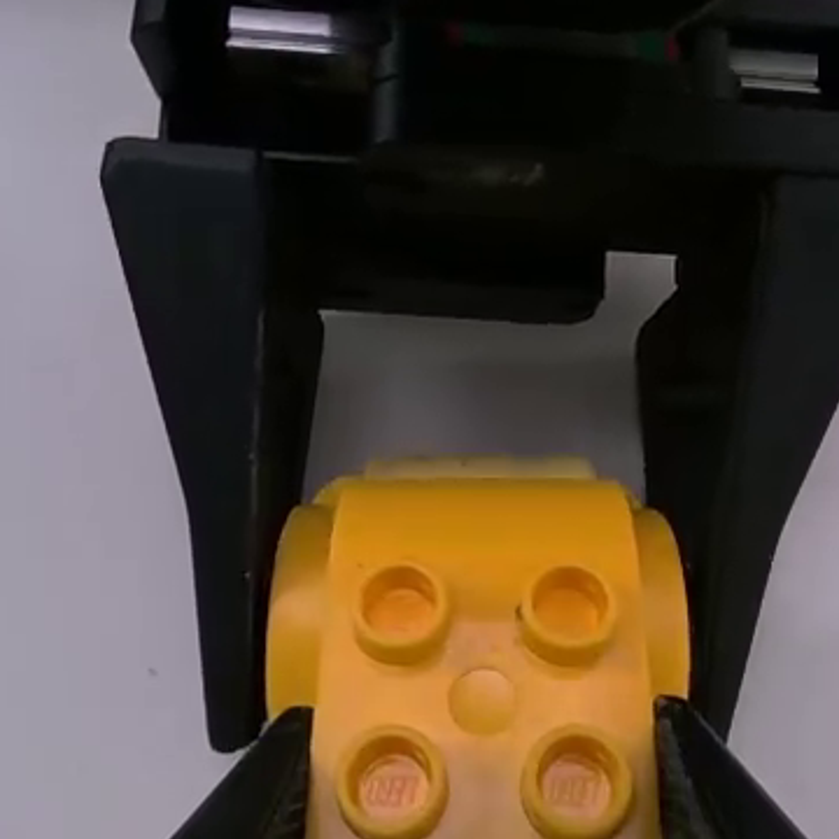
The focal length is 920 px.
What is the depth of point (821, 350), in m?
0.11
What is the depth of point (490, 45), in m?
0.10
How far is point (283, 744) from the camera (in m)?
0.08
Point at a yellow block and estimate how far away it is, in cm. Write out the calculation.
Position in the image: (476, 630)
Endpoints: (315, 716), (651, 716)
Apparent size = 651 - 315 = 336 px
Real size ≈ 3.3 cm
Distance from the camera = focal length · real size / apparent size = 920 · 3.3 / 336 = 9.0 cm
